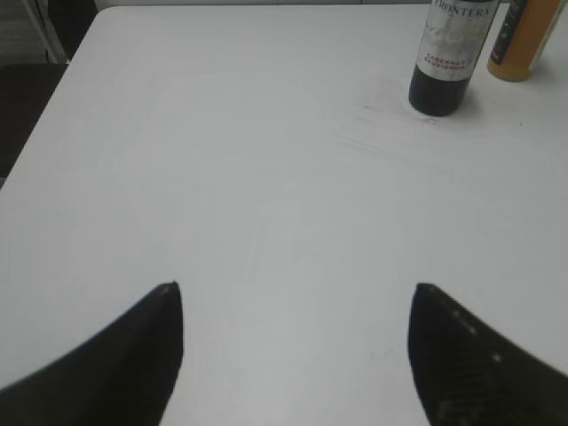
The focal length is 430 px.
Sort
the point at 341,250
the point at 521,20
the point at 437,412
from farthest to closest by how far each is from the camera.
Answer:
the point at 521,20, the point at 341,250, the point at 437,412

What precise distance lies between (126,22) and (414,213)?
0.48 m

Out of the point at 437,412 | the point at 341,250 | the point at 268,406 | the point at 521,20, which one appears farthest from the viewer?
the point at 521,20

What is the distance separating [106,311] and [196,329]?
2.90 inches

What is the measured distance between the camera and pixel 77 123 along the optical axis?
1.587ft

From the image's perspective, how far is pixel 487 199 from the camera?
0.40 meters

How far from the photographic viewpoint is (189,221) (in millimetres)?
396

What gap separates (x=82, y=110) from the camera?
0.50m

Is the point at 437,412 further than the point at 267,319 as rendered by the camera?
No

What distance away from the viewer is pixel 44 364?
0.32 meters

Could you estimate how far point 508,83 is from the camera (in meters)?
0.51

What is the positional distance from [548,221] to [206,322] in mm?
305

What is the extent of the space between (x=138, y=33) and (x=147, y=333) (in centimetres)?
59.4

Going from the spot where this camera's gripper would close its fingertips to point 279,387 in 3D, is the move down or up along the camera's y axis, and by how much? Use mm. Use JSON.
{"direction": "down", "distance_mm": 97}

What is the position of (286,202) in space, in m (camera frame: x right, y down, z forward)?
(0.000, 0.002, 0.407)

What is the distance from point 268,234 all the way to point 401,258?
0.378ft

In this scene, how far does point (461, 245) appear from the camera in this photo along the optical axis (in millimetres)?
372

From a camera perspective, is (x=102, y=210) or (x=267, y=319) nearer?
(x=267, y=319)

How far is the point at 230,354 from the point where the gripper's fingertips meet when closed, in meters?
0.22

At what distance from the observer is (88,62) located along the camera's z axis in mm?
558

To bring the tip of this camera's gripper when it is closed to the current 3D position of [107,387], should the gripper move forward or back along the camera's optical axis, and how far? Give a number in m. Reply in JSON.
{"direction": "back", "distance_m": 0.045}

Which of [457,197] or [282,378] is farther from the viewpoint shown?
[457,197]

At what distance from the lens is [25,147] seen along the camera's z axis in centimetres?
46.2

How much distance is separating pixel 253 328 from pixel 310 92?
0.960 feet

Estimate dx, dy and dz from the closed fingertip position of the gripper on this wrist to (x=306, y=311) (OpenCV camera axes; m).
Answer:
(0.013, 0.053, 0.218)

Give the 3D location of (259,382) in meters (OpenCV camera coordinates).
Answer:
(-0.019, 0.128, 0.306)

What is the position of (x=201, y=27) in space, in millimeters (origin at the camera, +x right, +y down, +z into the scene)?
(-118, -240, 608)
